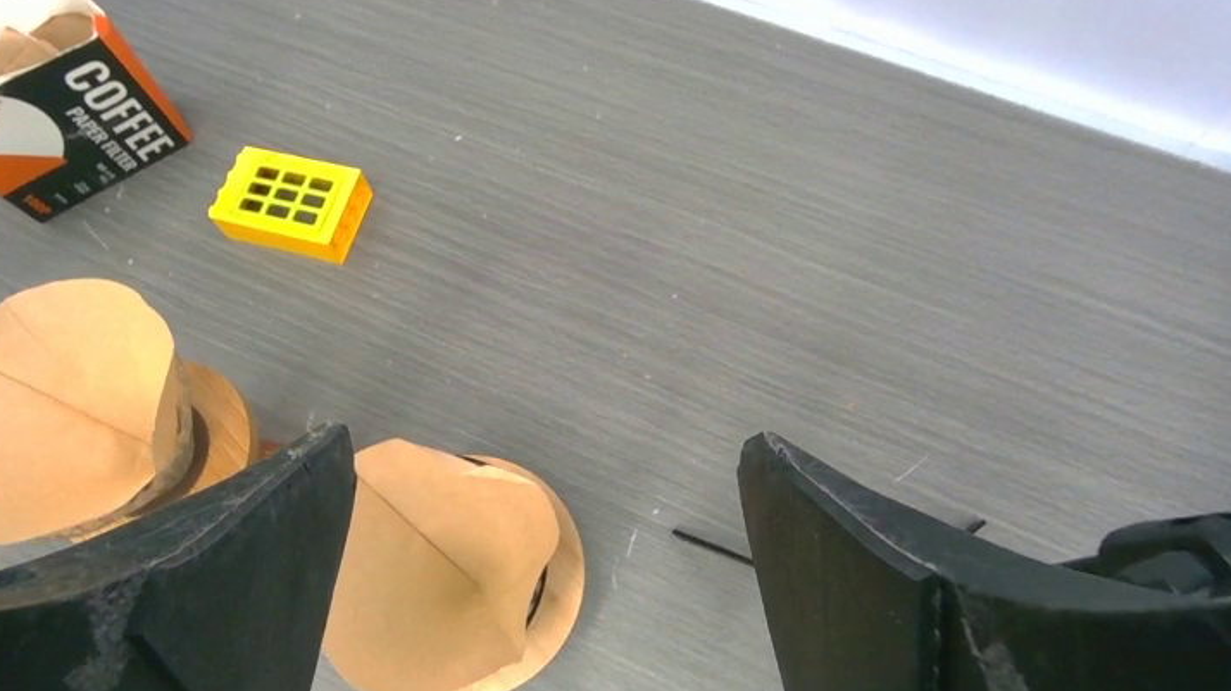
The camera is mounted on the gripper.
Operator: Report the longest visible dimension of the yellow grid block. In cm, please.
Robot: 11 cm
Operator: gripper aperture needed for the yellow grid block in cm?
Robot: 7 cm
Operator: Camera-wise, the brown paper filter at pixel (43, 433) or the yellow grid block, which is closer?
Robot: the brown paper filter
